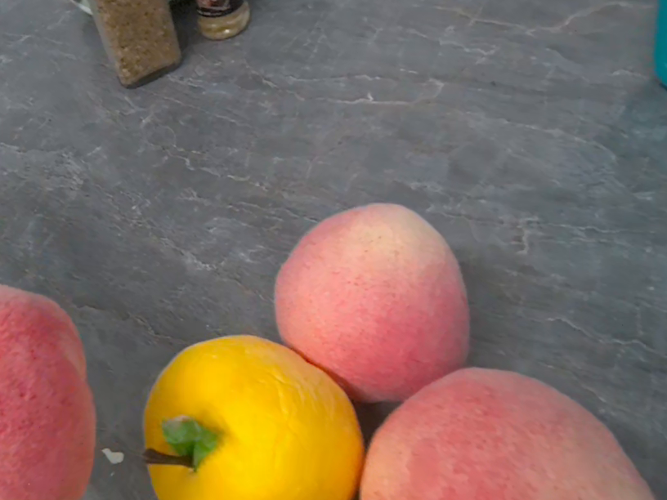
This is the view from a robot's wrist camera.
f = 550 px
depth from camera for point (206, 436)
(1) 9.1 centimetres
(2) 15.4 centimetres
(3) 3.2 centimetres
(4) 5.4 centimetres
(2)

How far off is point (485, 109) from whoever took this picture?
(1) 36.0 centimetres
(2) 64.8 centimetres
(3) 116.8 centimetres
(1)

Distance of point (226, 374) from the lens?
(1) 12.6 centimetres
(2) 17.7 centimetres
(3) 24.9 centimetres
(2)

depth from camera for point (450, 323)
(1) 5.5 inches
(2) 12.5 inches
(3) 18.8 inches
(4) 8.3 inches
(4)

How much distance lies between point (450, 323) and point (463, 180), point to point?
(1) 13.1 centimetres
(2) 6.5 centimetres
(1)

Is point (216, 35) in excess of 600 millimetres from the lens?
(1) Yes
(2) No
(2)

